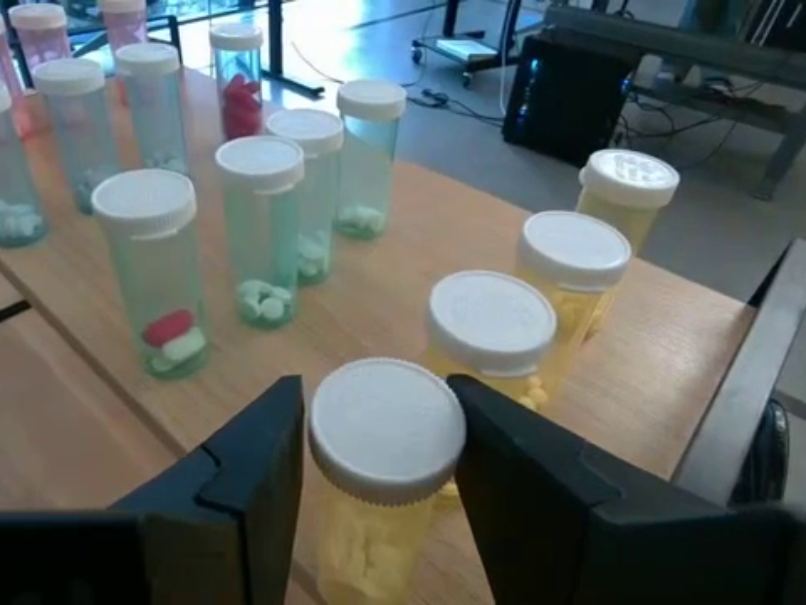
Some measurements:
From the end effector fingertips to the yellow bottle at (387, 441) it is 23 millimeters.
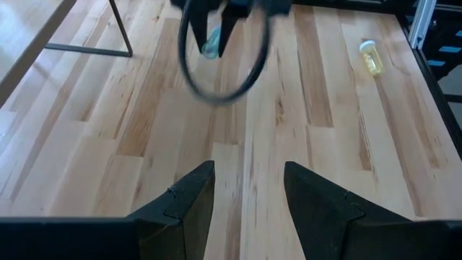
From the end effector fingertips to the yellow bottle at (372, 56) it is 422 millimeters.
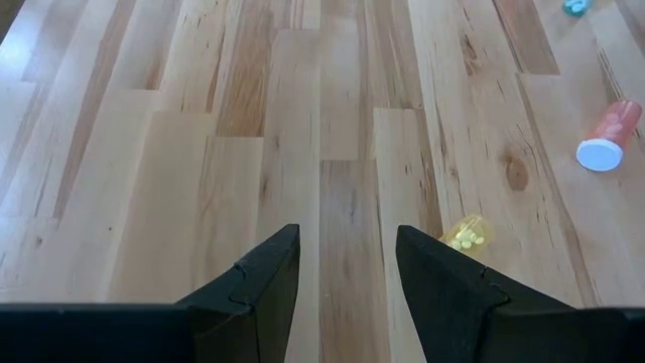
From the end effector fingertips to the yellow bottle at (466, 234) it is 148 millimeters.
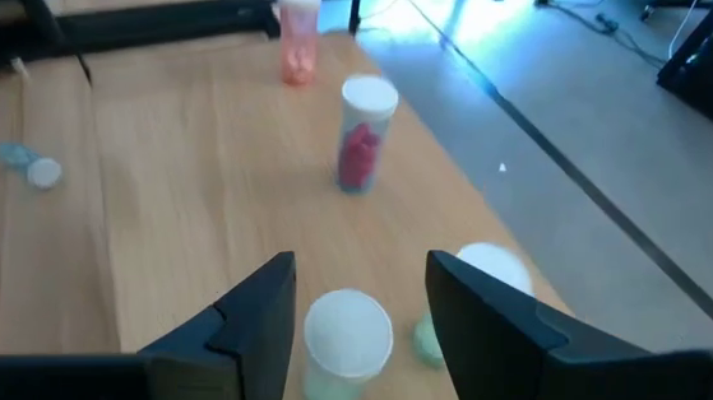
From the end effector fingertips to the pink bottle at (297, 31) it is 203 millimeters.
